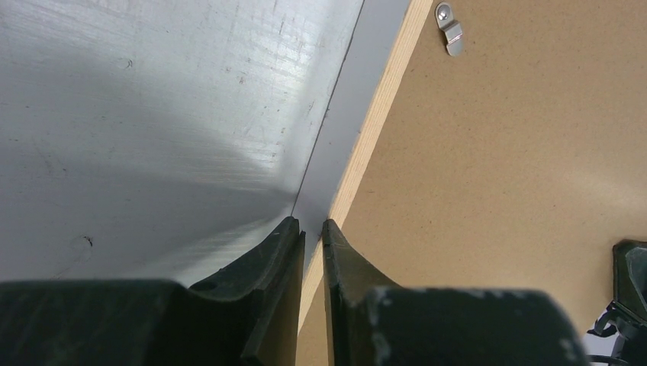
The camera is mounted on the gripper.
Compare the depth of point (486,91) and point (628,209). Which is farther?
A: point (628,209)
B: point (486,91)
A
point (458,192) further from lens than point (32,250)
A: Yes
B: No
A
Looking from the camera, how much further away is point (342,222) than point (242,284)?
A: 98mm
B: 359mm
C: 188mm
A
